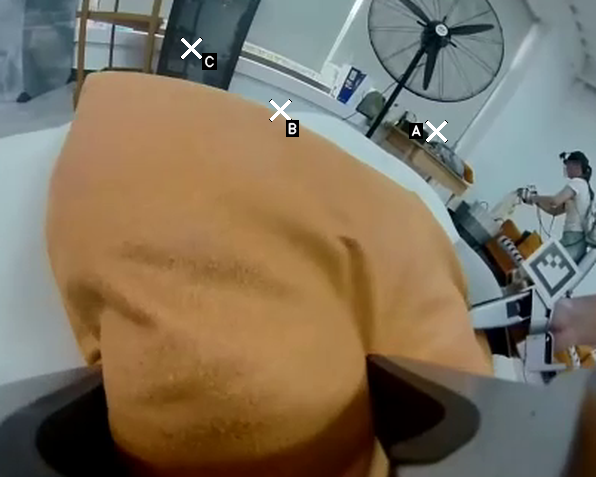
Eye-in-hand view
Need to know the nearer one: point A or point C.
Point C
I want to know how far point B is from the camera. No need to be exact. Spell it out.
One hundred fifty-two centimetres
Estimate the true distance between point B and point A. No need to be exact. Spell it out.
One hundred sixty-three centimetres
